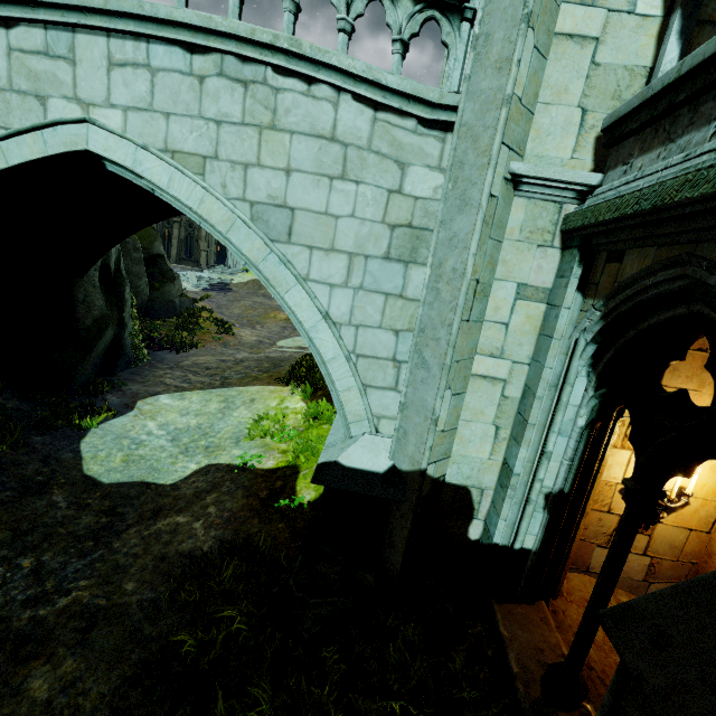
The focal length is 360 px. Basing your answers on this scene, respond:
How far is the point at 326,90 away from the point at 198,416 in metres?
7.86

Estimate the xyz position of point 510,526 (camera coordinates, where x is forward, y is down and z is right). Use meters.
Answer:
(4.46, 2.10, 1.90)

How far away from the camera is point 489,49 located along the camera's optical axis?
11.6 feet

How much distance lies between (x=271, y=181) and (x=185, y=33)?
5.92 feet

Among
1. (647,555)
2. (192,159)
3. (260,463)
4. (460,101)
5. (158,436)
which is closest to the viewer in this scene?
(460,101)

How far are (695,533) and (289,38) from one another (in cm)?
785

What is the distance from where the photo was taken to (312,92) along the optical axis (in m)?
4.19

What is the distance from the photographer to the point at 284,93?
421cm

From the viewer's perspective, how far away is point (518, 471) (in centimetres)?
433

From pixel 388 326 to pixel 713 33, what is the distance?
432 centimetres

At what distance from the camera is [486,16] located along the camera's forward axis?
11.6ft

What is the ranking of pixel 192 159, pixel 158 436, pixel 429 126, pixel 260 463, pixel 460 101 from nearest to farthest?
pixel 460 101 < pixel 429 126 < pixel 192 159 < pixel 260 463 < pixel 158 436

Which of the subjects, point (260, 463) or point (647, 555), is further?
point (260, 463)

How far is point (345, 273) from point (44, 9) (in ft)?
15.1

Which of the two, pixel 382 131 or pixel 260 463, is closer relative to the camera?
pixel 382 131

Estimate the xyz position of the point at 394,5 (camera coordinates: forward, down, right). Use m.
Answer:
(4.09, -4.03, 0.42)

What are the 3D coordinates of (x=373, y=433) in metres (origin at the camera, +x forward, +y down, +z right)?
(5.01, 1.06, 0.21)

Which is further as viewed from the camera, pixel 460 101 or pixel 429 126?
pixel 429 126

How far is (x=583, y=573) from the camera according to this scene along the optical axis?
5.00 m

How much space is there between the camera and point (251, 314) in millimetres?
25203

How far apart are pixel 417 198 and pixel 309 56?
6.33 feet

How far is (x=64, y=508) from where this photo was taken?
231 inches

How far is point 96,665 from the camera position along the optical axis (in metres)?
3.90
